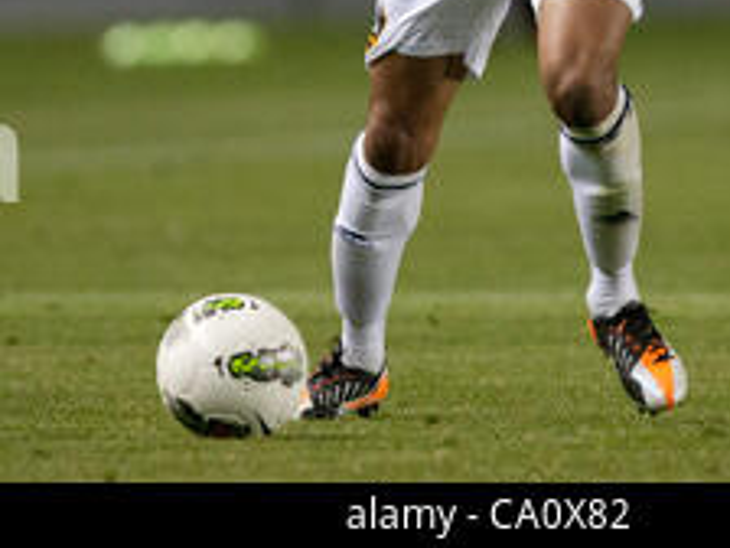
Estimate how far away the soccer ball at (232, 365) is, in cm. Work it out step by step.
Edges: (155, 365), (309, 365)
True size: about 28.0 cm
Size in the image = 309 - 155 = 154 px
Focal length: about 6510 px
Distance = focal length * true size / size in the image = 6510 * 28.0 / 154 = 1183.6 cm
